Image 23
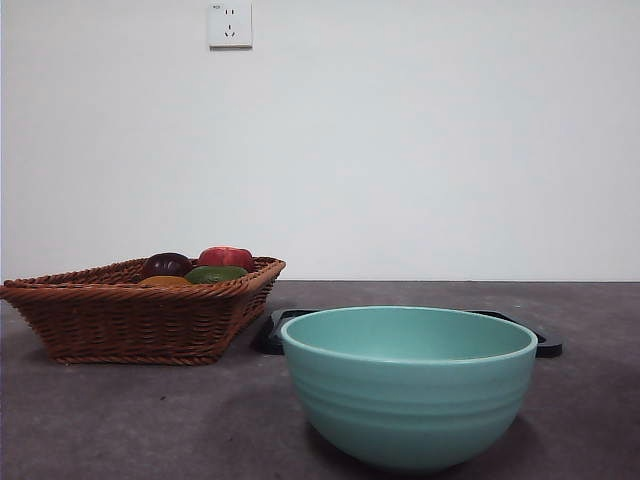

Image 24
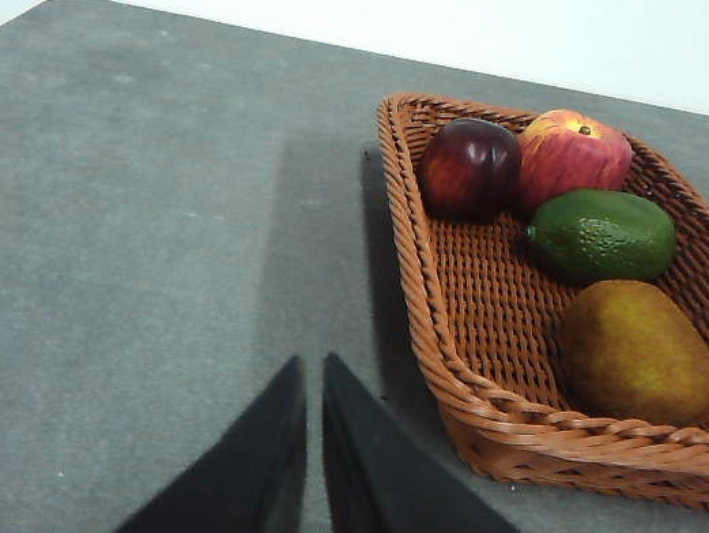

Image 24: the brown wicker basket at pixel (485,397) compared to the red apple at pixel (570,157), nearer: brown wicker basket
